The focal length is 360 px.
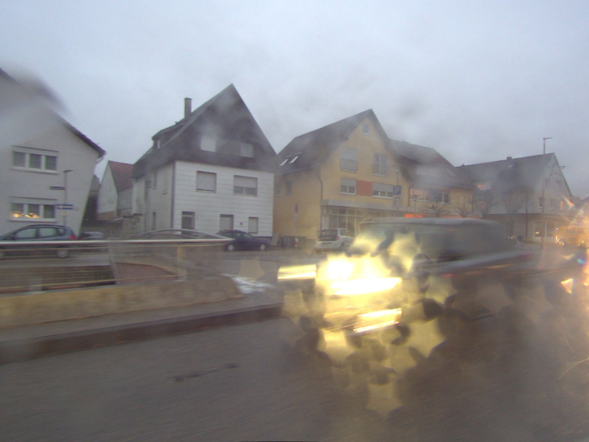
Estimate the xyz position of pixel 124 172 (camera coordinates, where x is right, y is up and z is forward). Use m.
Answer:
(-21.98, 6.01, 46.04)

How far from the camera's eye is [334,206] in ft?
111

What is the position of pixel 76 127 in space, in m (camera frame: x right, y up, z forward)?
(-13.09, 5.39, 21.27)

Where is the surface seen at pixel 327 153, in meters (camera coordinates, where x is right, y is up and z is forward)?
(2.88, 5.84, 32.56)

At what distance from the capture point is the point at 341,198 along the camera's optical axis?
113 feet

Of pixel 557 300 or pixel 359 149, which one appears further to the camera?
pixel 359 149

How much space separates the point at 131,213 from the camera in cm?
3274

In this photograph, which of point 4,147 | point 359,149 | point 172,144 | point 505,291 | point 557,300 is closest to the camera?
point 505,291

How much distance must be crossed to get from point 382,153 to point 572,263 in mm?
24648

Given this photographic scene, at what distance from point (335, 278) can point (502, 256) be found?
257 cm

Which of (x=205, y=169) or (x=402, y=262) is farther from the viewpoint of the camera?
(x=205, y=169)

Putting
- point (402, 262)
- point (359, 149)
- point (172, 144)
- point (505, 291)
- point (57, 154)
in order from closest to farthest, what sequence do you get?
point (402, 262)
point (505, 291)
point (57, 154)
point (172, 144)
point (359, 149)

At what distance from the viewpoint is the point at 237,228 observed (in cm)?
2948

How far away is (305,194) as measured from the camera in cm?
3415

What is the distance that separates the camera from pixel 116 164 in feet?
152

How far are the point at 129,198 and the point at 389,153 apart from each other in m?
27.8

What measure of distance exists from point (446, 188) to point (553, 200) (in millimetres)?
23677

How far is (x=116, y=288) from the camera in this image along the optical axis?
42.6 feet

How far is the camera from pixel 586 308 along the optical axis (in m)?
6.70

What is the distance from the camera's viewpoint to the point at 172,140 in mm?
26284

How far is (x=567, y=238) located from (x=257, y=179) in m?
30.3

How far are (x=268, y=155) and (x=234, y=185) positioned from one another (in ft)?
12.7

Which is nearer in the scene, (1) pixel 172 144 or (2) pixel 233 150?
(1) pixel 172 144
